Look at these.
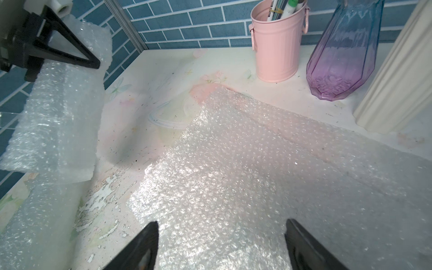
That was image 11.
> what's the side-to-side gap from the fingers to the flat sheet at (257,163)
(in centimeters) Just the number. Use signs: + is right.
6.4
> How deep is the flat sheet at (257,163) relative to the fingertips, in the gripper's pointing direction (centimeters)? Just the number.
14.8
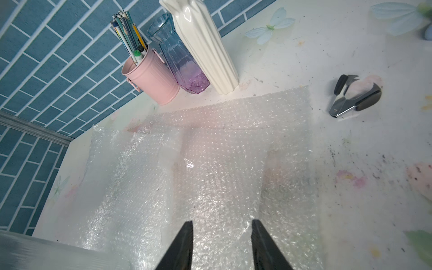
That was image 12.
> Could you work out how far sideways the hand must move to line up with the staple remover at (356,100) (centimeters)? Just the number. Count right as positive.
18.5
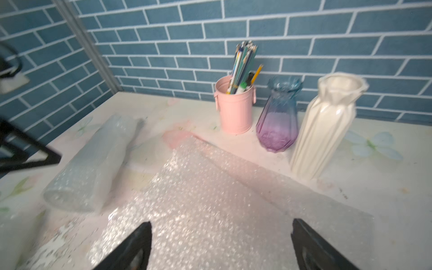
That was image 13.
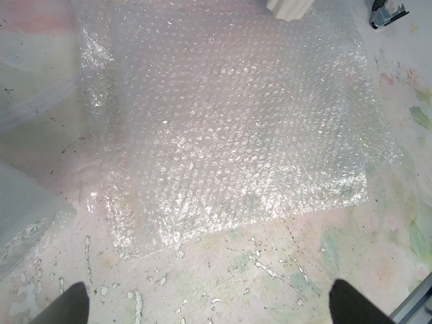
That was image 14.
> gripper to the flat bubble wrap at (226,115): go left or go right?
right
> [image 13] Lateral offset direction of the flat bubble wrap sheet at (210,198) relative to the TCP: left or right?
left
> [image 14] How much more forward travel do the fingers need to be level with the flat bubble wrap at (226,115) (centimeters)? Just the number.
22.2
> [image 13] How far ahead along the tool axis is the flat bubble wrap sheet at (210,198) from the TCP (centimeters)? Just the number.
16.4
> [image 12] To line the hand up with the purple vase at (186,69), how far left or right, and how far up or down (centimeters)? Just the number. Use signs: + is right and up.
[-7.2, 6.7]
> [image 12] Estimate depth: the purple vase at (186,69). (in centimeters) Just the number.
34.1
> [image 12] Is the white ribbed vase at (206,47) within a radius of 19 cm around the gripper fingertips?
No
